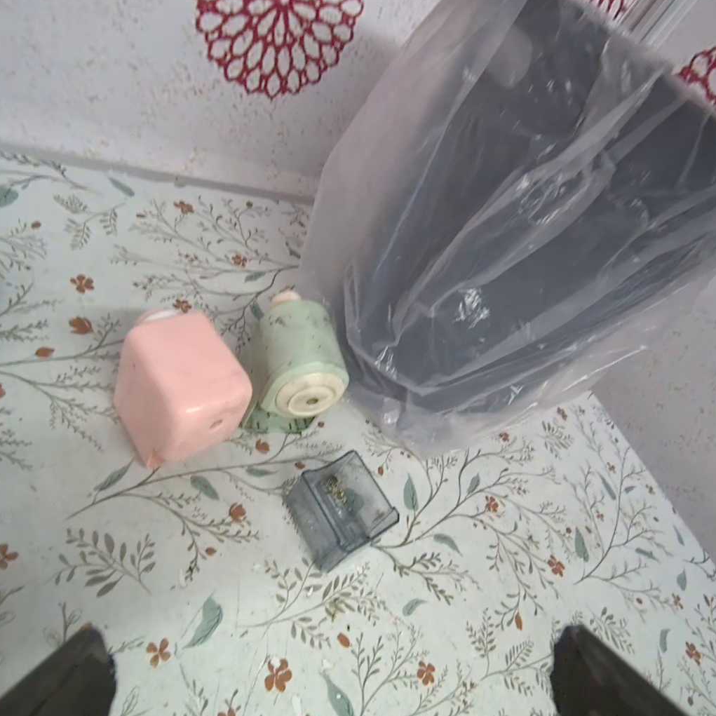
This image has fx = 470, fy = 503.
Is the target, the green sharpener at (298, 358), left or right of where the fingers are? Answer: The green sharpener at (298, 358)? left.
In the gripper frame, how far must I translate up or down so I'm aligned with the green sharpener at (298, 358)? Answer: Move 1.2 inches down.
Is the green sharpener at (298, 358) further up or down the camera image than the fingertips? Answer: The green sharpener at (298, 358) is further up in the camera image.
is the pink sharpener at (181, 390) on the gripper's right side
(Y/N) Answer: N
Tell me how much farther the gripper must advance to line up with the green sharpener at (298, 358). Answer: Looks like 8.2 inches.
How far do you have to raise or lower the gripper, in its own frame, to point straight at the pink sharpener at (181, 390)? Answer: Go 1.1 inches down.
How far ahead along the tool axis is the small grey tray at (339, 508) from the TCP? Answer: Still 7.7 inches.
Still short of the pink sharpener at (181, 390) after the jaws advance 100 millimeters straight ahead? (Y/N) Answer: Y
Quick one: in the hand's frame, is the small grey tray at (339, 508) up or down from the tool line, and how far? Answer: Move the gripper 5.3 inches down.
